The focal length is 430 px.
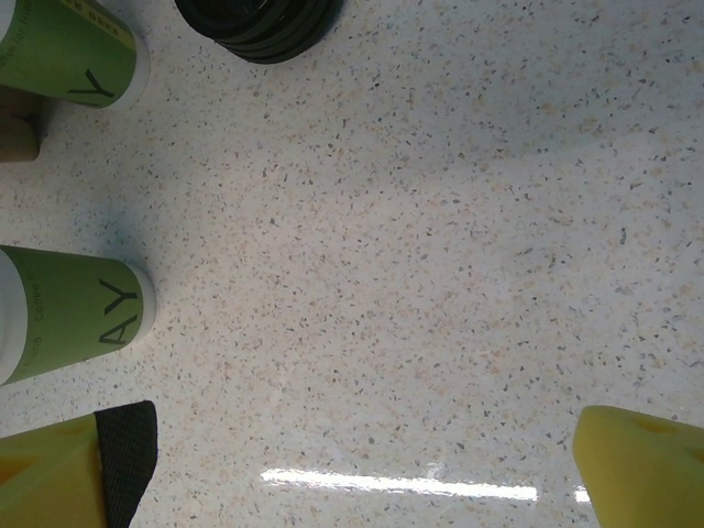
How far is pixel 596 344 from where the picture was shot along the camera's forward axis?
20.4 centimetres

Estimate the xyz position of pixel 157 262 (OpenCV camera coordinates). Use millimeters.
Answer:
(-140, -4, 307)

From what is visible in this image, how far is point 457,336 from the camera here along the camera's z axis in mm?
229

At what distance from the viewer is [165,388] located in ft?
0.995

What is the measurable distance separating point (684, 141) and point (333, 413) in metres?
0.224

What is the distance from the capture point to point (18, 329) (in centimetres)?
20.9

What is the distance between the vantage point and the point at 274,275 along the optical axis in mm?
271

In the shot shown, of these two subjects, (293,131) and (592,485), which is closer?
(592,485)

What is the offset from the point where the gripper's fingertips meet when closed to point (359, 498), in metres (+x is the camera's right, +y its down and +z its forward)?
(0.002, 0.099, 0.155)

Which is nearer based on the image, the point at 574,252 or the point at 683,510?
the point at 683,510

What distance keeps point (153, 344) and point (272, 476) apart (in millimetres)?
126

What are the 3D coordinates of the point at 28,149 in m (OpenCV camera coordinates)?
(-0.263, -0.097, 0.344)

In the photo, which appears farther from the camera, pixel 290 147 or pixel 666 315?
pixel 290 147

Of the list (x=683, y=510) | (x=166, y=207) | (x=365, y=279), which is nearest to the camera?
(x=683, y=510)

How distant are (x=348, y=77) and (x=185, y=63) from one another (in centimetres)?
12.7

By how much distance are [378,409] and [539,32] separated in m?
0.217

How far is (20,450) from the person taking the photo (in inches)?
2.81

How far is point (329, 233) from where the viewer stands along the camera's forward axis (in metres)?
0.257

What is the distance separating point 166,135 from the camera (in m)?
0.305

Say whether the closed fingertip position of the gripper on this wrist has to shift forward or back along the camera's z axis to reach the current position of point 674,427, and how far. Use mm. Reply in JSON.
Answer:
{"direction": "back", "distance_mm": 17}

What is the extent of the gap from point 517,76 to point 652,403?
0.170m

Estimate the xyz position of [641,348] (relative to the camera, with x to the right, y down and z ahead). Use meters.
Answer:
(0.134, 0.037, 0.198)

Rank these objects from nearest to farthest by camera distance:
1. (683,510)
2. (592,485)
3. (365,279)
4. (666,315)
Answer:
1. (683,510)
2. (592,485)
3. (666,315)
4. (365,279)

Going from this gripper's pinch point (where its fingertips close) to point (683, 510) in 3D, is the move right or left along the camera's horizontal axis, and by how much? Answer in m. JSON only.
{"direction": "right", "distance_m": 0.047}

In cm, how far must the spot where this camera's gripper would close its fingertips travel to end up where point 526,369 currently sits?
15.1

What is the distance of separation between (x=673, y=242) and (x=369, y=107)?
0.168m

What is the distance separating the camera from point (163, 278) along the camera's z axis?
0.999 feet
